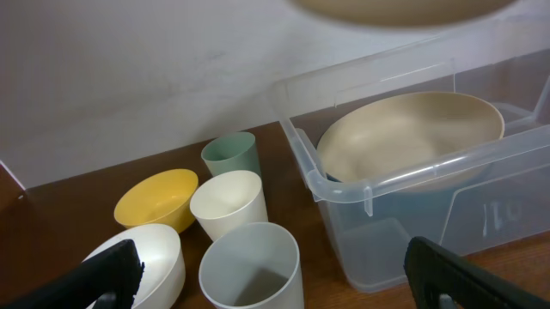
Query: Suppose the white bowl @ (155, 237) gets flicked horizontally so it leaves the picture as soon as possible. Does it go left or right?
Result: left
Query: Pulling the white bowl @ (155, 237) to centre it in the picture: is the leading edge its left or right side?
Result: right
